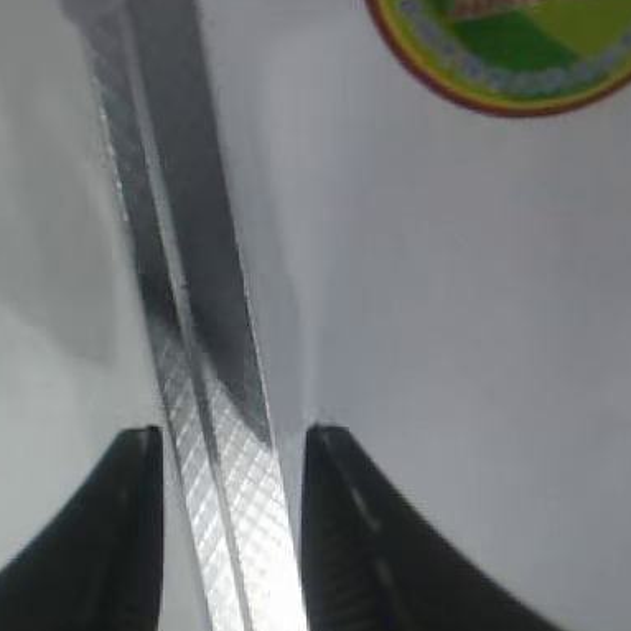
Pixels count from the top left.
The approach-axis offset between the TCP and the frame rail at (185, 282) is 2.0 centimeters.
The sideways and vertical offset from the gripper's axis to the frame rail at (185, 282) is 0.8 centimeters left and 2.9 centimeters up.
